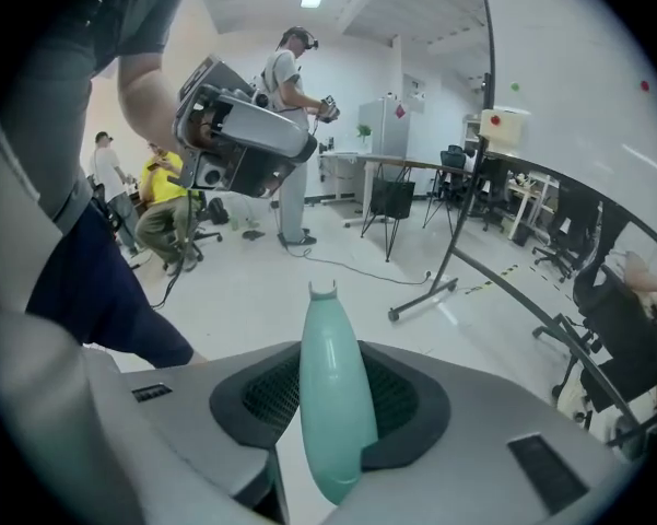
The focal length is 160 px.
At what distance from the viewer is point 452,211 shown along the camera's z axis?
285.6 centimetres

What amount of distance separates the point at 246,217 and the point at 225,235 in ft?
1.632

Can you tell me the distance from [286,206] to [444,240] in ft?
6.336

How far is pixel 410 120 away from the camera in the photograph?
2387 mm

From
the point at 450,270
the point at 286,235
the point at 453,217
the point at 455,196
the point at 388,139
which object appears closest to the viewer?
the point at 450,270

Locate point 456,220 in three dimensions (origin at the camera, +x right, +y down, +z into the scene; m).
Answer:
(2.255, -0.722, 2.444)

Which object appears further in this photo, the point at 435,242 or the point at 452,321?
the point at 435,242

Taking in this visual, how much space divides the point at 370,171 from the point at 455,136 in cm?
330.1

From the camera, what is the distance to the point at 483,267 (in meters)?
0.618

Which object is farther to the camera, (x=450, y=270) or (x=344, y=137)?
(x=344, y=137)

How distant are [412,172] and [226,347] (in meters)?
4.092

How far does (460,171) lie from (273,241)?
2.018 m

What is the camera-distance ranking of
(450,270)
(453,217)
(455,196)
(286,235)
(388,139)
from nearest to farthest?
(450,270)
(286,235)
(388,139)
(453,217)
(455,196)

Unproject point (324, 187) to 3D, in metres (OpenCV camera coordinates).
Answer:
(-0.088, -1.465, 3.067)

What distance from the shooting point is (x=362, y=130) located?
1.493 metres

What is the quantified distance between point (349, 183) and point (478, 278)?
9.005 ft

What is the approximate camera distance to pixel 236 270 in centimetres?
147.5

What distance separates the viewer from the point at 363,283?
1285 millimetres

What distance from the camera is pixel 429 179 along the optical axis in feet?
10.861

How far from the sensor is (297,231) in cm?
174.7

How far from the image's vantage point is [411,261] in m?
1.494

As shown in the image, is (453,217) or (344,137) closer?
(344,137)

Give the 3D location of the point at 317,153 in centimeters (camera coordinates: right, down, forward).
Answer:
(-19.6, -191.3, 259.1)
